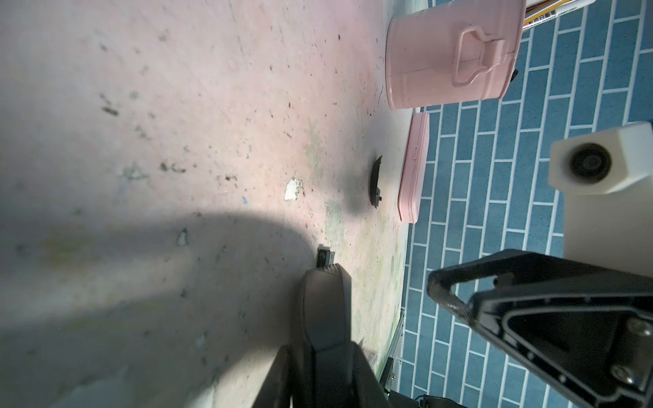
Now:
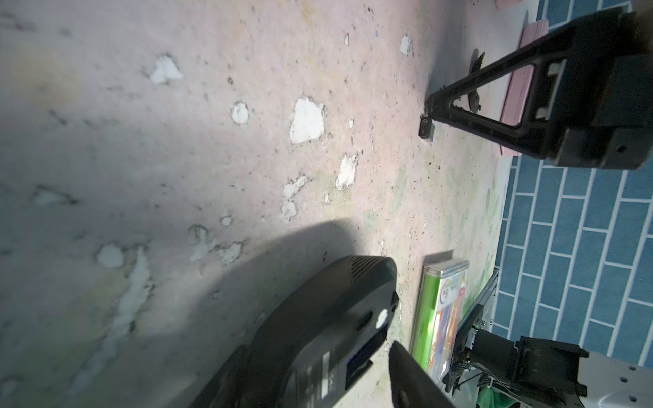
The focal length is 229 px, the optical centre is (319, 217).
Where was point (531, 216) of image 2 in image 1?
[425, 263]
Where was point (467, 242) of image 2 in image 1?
[377, 317]
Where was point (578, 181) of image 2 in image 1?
[455, 236]
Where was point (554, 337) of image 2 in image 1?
[447, 368]
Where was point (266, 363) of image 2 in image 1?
moved
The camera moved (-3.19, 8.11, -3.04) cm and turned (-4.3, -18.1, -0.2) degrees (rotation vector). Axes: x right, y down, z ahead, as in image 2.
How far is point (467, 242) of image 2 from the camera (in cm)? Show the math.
Match in image 1: (377, 317)
Lens distortion: small, but non-square pixels can throw off triangulation
Estimated depth ≈ 33.8 cm
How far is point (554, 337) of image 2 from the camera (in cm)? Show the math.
Match in image 1: (447, 368)
Lens distortion: small, but non-square pixels can throw off triangulation
Estimated depth ≈ 55.3 cm
